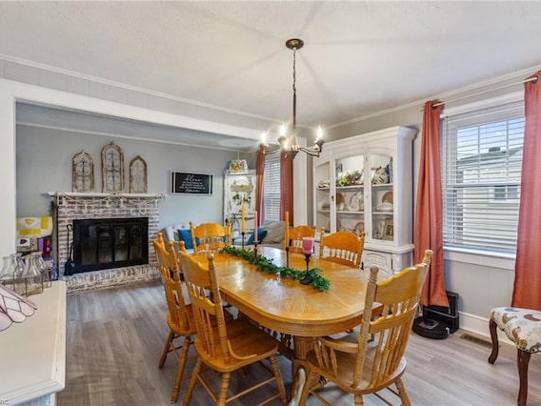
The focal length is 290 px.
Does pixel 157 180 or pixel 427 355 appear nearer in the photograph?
pixel 427 355

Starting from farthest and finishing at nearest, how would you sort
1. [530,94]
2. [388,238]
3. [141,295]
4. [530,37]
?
1. [141,295]
2. [388,238]
3. [530,94]
4. [530,37]

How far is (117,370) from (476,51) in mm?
3705

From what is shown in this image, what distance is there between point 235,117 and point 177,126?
0.77 meters

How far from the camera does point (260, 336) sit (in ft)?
6.06

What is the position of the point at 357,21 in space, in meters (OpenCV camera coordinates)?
(0.55, -1.14, 1.84)

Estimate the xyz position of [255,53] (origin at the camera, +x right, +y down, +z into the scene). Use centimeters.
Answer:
(-11, -115, 227)

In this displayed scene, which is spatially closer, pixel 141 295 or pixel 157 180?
pixel 141 295

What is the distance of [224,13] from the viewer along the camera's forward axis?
179cm

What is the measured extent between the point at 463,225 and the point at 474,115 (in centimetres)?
112

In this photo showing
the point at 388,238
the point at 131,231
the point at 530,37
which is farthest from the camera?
the point at 131,231

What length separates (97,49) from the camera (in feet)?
7.35

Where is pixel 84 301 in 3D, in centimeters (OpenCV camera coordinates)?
(-247, 131, 400)

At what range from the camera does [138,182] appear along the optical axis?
5280 millimetres

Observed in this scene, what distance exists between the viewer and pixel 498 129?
2764 millimetres

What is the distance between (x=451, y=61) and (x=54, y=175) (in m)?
5.38

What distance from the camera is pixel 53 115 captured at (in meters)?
3.93

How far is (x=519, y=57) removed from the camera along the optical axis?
229cm

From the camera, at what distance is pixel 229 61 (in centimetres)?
240

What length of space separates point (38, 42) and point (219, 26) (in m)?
1.36

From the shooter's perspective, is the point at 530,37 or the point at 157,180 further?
the point at 157,180

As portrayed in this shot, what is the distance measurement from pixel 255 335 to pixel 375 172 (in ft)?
7.71

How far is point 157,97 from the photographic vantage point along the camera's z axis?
10.3ft
